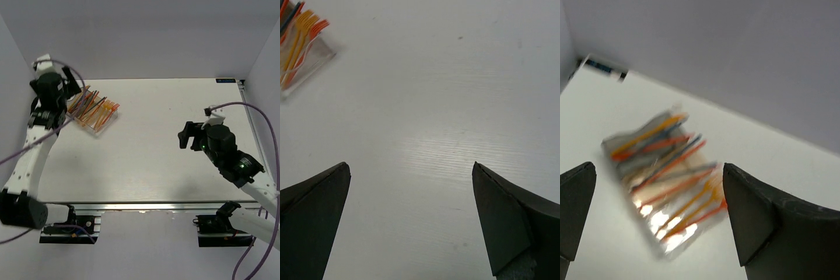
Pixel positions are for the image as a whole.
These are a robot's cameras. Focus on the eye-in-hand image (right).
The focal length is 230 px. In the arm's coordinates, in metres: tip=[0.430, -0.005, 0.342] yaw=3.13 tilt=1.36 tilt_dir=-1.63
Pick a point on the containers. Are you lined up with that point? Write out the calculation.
Containers: pixel (672, 244)
Spot straight below the gripper: (626, 228)
Error right in the image ≈ 0.089 m
Error up in the image ≈ -0.026 m
Image right, in the arm's axes = (cos(yaw), sin(yaw)) = (cos(3.13), sin(3.13)) = (-1.000, 0.012)
Image up, in the arm's axes = (-sin(yaw), cos(yaw)) = (-0.012, -1.000)
Move = error right · image right + error up · image up = 0.089 · (-1.000, 0.012) + (-0.026) · (-0.012, -1.000) = (-0.089, 0.027) m
New position = tip + move = (0.430, -0.005) + (-0.089, 0.027) = (0.341, 0.022) m
Distance to move = √((-0.089)² + 0.027²) = 0.093 m
Lined up (within 0.02 m)? 0.093 ≥ 0.02, so no
